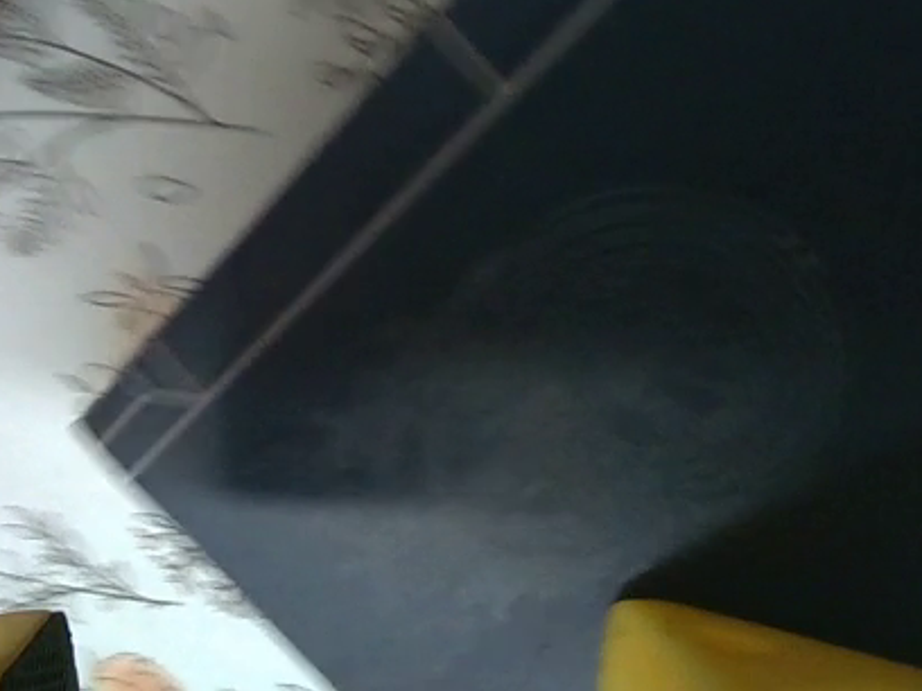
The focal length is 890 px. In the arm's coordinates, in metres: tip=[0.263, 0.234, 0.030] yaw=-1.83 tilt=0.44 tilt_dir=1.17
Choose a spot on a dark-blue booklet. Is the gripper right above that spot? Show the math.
Dark-blue booklet: at (618, 222)
Where the gripper would land: (397, 556)
Error right in the picture: about 0.021 m
Error up in the picture: about 0.044 m
Picture right, in the arm's axes = (cos(yaw), sin(yaw)) = (cos(-1.83), sin(-1.83)) = (-0.256, -0.967)
Picture up, in the arm's axes = (-sin(yaw), cos(yaw)) = (0.967, -0.256)
Move = error right * picture right + error up * picture up = 0.021 * (-0.256, -0.967) + 0.044 * (0.967, -0.256) = (0.037, -0.032) m
Goal = tip + move = (0.263, 0.234) + (0.037, -0.032) = (0.300, 0.202) m
Distance to move = sqrt(0.037^2 + (-0.032)^2) = 0.049 m
Lined up (within 0.02 m)? 0.049 >= 0.02, so no
